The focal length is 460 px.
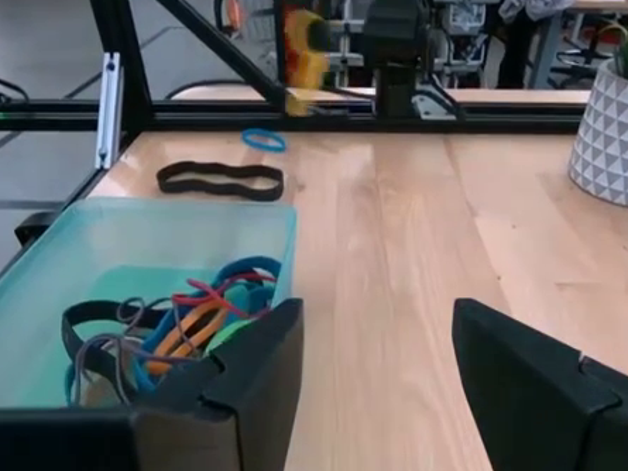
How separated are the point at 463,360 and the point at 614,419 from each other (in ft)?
0.146

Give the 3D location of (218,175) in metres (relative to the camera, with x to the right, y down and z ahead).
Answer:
(-0.112, -0.070, 0.543)

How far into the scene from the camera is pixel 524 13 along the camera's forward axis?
194.6cm

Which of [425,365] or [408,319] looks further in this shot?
[408,319]

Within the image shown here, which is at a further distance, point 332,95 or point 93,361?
point 332,95

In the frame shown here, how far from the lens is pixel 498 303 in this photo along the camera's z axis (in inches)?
14.31

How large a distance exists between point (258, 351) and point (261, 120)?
595mm

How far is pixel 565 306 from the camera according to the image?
14.10 inches

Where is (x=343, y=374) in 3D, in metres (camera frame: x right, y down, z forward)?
(0.021, 0.096, 0.315)

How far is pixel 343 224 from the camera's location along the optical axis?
0.459 metres

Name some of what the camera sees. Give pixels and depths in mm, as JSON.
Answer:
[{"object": "translucent green bin", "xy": [48, 285], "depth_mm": 363}]

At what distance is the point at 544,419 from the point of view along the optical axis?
0.067 meters

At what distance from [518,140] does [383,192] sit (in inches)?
9.43

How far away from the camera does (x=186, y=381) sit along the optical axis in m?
0.066

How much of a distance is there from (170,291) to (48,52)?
12.365 ft

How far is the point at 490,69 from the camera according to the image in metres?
2.189

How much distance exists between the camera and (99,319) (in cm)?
33.9

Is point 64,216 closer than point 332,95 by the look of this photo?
Yes
